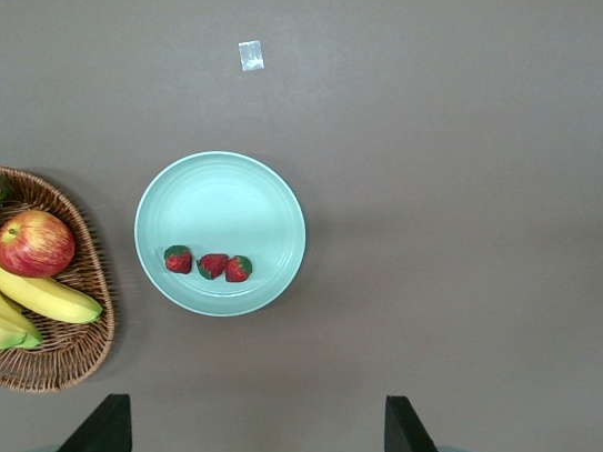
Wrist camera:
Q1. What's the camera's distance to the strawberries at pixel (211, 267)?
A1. 0.504 m

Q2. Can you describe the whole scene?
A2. A light turquoise plate with three strawberries sits on a plain grey surface, and a brown wicker basket holding a red apple and bananas is partly visible at the left edge. A small silvery-white piece of tape or tag lies above the plate. Two dark gripper fingers reach in from the bottom, and the right side of the surface is empty.

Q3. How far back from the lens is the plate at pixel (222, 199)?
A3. 0.512 m

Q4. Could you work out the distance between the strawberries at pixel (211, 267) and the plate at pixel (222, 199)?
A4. 0.082 m

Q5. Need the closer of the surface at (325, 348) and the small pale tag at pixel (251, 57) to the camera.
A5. The small pale tag at pixel (251, 57)

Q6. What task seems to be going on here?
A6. The gripper seems to be moving fruit between a basket and a plate.

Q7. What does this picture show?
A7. It shows a top-down view of a few pieces of fruit in and on tableware on a grey surface, with two dark gripper fingers at the bottom edge.

